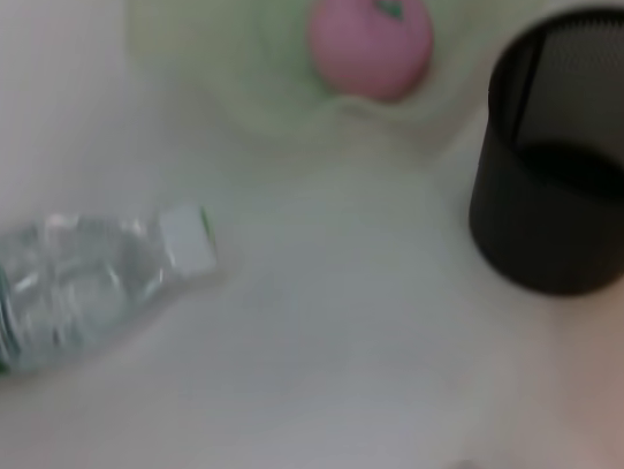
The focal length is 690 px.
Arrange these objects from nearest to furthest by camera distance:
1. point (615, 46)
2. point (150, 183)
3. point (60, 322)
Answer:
1. point (615, 46)
2. point (60, 322)
3. point (150, 183)

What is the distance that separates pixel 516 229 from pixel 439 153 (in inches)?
3.34

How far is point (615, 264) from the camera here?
283mm

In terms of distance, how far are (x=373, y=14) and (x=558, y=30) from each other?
0.335ft

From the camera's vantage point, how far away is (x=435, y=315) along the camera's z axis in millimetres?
316

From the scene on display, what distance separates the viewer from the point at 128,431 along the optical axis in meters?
0.31

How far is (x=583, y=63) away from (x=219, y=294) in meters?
0.19

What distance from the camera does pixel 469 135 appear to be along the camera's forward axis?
1.152ft

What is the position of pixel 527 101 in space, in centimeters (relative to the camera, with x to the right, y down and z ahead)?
(9.1, -5.6, 29.2)

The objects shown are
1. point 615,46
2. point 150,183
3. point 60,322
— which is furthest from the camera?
point 150,183

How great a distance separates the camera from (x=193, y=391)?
1.034 feet

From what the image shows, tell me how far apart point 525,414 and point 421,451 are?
46 millimetres

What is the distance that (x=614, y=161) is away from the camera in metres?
0.32

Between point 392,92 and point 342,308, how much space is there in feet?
0.35

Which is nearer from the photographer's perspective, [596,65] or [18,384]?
[596,65]

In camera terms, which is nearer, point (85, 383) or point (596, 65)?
point (596, 65)

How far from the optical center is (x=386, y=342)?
1.029ft

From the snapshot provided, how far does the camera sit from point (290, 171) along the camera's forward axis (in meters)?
0.36

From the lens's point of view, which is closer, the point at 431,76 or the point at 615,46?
the point at 615,46

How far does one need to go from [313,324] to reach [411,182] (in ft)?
0.28

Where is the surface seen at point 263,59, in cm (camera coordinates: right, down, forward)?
(-2.7, -9.6, 38.3)

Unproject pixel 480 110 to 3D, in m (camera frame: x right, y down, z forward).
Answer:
(0.087, -0.064, 0.356)

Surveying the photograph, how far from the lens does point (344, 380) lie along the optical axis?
1.014ft
